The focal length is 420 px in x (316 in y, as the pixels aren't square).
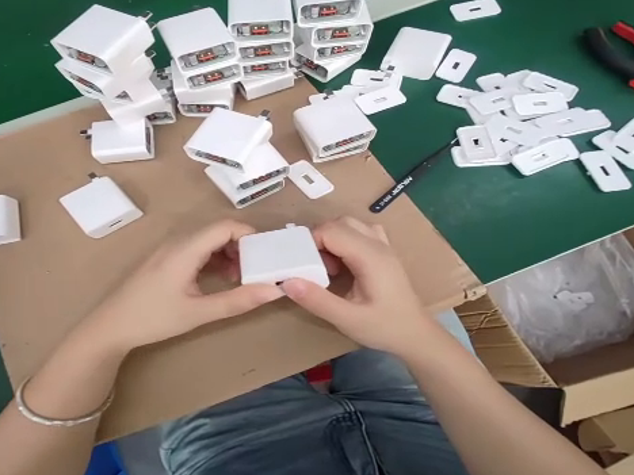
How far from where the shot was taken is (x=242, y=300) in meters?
0.251

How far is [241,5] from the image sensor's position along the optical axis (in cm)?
30.5

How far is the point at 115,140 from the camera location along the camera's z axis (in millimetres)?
352

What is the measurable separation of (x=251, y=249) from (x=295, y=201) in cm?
11.9

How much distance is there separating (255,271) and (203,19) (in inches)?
10.13

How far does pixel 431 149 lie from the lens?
404 millimetres

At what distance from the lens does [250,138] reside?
30.5 cm

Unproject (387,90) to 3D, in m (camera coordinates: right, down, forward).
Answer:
(0.069, -0.193, 0.419)

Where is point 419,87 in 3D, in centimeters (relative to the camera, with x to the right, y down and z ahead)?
(10.1, -19.9, 42.8)

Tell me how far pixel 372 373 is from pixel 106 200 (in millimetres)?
375

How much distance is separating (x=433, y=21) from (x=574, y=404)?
76.6 centimetres

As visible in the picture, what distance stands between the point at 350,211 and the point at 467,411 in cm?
20.4

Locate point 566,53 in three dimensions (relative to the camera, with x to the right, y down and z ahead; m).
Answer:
(0.245, -0.245, 0.450)

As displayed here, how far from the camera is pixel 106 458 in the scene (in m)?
0.963

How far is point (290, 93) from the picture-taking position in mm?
406

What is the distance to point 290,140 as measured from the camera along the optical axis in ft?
1.284

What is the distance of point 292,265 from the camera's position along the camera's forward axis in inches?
10.42

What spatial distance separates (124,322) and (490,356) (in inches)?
26.79
